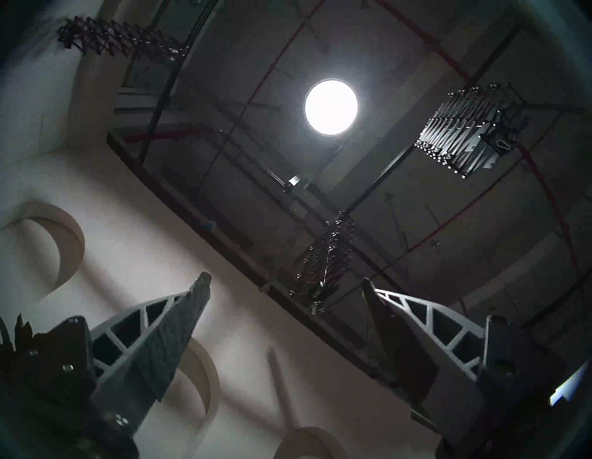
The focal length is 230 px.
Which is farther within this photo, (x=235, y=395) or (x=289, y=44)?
(x=289, y=44)

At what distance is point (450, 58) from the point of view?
2249mm

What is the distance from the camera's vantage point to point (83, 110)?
1.59m

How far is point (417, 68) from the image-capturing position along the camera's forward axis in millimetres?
2422

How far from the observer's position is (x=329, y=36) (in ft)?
8.07

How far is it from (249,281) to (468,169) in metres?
1.98

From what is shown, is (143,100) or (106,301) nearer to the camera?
(106,301)

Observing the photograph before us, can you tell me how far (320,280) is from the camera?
90.6 cm

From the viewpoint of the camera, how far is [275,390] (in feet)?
5.28

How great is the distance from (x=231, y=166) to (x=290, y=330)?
9.243ft

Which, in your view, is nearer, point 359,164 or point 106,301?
point 106,301

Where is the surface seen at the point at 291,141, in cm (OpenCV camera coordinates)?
(1.5, -125.4, 323.0)

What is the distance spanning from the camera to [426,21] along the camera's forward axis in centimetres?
211.8

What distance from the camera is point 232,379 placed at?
4.850ft

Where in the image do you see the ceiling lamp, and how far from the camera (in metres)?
[330, 107], 1.708 metres

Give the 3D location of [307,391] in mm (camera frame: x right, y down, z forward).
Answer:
(149, 1377, 1752)

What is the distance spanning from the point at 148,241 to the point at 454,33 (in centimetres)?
408.6

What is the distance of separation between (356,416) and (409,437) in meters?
0.92
